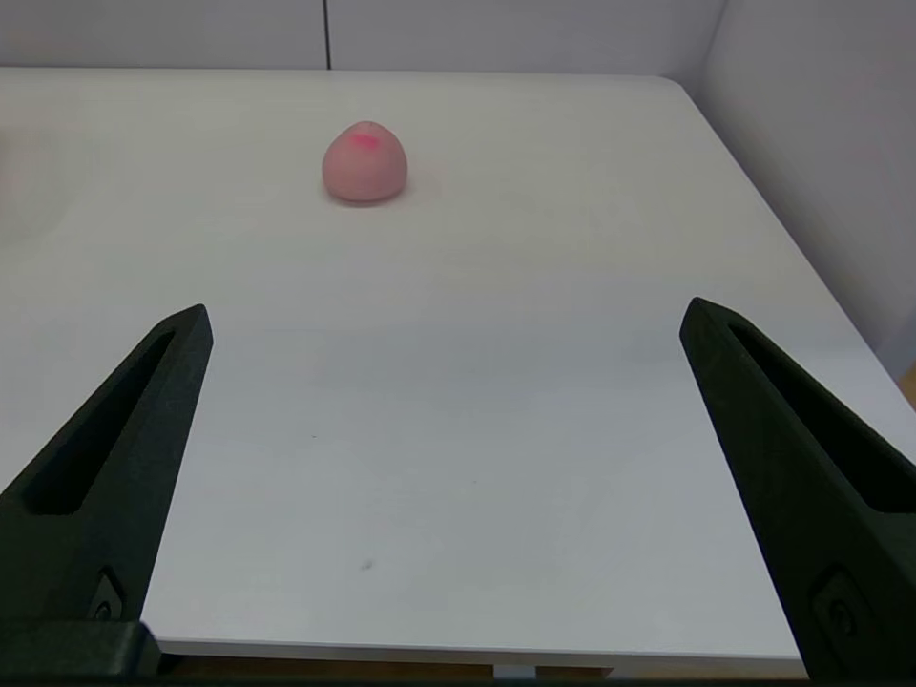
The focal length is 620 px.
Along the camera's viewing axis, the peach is 17.8 inches out.
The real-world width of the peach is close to 2.5 inches.
